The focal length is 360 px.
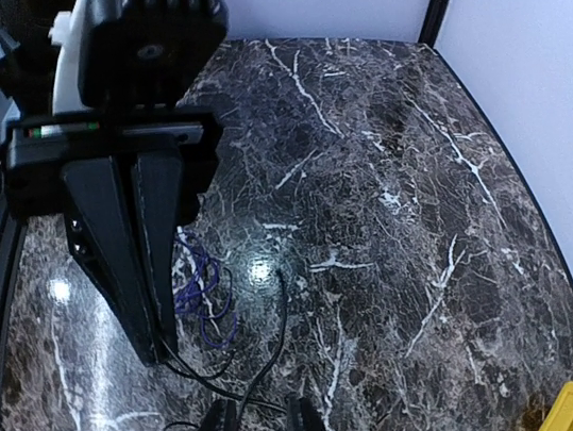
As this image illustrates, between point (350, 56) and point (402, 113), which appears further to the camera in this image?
point (350, 56)

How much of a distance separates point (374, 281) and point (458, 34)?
56.8 cm

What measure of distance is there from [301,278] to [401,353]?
0.130 metres

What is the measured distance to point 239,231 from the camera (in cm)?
40.0

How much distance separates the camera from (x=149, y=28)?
0.078m

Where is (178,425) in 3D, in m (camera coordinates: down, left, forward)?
(0.189, 0.095, 0.281)

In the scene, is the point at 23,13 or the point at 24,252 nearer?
the point at 23,13

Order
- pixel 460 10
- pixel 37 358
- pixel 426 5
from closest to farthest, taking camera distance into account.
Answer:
pixel 37 358 < pixel 460 10 < pixel 426 5

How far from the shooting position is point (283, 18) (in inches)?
26.11

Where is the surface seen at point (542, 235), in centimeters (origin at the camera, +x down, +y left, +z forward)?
(2.5, -36.6, 43.3)

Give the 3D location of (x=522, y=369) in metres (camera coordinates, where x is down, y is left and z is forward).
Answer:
(0.168, -0.269, 0.327)

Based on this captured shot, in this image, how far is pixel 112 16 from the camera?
0.069 metres

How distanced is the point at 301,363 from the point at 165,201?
0.809 ft

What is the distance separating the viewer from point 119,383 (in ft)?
0.966

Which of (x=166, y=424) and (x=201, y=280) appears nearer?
(x=166, y=424)

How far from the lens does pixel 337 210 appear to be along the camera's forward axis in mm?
427

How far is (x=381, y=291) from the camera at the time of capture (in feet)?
1.221

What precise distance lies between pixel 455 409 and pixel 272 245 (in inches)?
10.30

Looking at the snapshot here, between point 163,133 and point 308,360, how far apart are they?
0.850 feet

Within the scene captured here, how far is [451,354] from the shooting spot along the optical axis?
1.104ft

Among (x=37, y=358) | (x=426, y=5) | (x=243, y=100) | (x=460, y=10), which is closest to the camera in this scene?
(x=37, y=358)

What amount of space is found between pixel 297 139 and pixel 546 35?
42.5cm

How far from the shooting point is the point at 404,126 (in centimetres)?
52.4
